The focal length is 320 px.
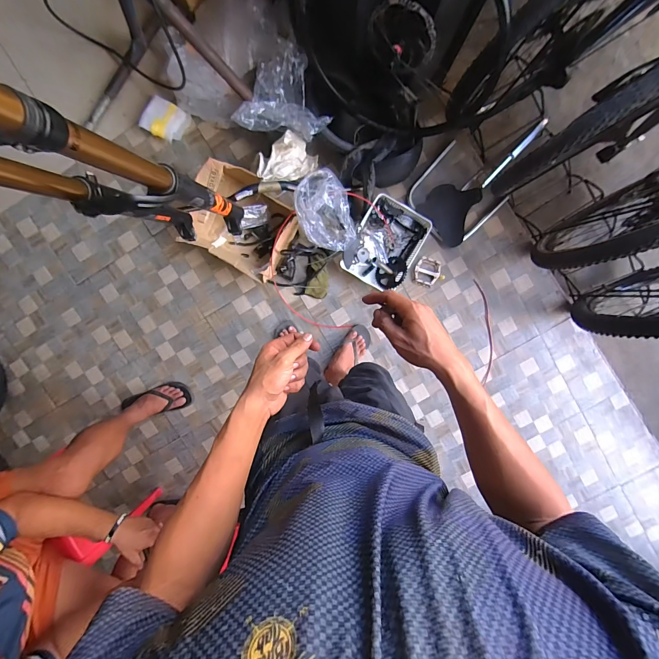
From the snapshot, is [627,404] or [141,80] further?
[627,404]

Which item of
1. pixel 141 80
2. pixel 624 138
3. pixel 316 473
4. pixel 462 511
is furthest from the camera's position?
pixel 141 80

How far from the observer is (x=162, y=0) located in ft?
2.608

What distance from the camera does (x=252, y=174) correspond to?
3.783 ft

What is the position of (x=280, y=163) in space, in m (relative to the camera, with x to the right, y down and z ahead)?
(-0.182, -0.617, 1.172)

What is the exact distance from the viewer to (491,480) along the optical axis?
15.95 inches

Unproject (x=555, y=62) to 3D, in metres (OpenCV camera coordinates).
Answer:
(0.720, -0.852, 0.997)

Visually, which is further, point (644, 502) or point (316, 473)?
point (644, 502)

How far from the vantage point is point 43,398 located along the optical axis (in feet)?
4.701

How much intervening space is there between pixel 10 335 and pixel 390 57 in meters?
1.855

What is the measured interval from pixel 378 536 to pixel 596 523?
237mm

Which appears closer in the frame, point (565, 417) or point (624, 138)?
point (624, 138)

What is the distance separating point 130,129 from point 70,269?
64.1 cm

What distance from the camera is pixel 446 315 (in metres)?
1.366

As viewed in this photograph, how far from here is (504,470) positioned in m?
0.391

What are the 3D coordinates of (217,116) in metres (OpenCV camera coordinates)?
(-0.445, -0.852, 1.257)

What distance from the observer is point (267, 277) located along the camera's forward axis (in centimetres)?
126.0

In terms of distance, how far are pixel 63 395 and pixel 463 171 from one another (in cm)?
196.8

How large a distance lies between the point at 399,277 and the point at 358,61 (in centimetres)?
73.8

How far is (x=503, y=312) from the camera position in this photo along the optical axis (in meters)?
1.368

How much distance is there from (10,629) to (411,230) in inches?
64.78

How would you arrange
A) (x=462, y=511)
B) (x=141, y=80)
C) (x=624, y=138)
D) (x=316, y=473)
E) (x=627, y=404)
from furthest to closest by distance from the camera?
(x=627, y=404), (x=141, y=80), (x=624, y=138), (x=316, y=473), (x=462, y=511)

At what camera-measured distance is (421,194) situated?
1.285 metres
